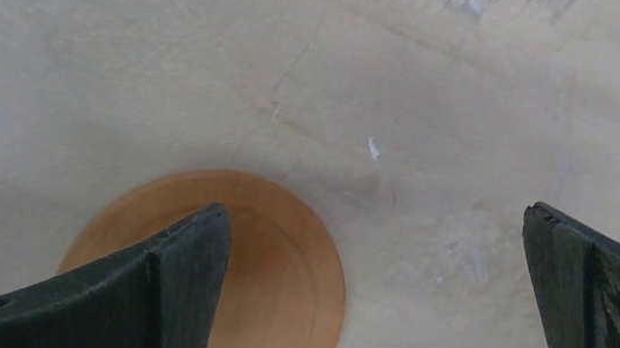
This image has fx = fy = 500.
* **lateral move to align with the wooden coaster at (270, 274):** left by 36 millimetres
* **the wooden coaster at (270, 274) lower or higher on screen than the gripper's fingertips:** lower
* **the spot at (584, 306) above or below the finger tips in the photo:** below
